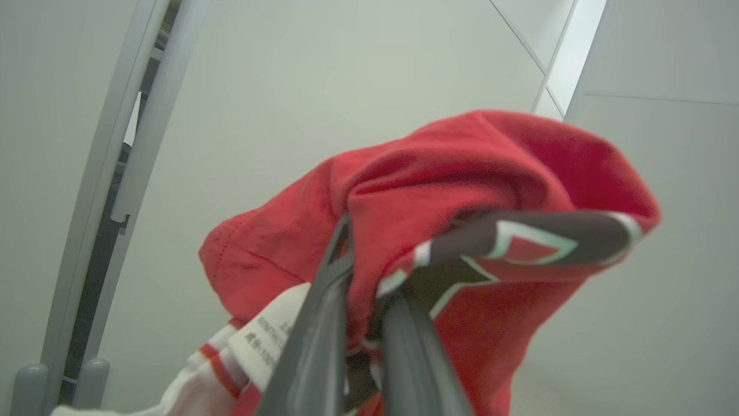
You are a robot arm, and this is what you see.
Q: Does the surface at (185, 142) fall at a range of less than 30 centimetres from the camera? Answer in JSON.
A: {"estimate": false}
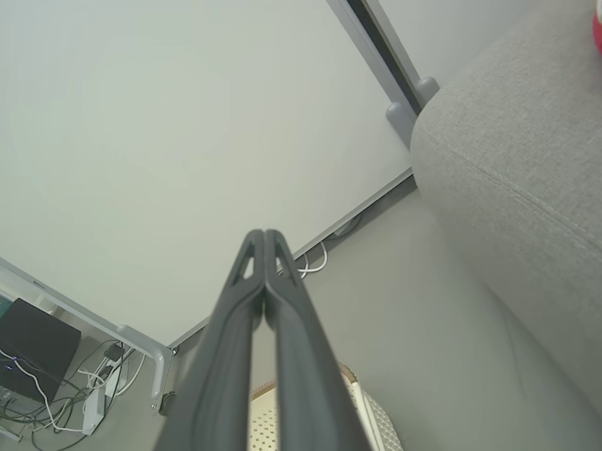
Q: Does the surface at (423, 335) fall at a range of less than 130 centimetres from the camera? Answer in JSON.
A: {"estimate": true}
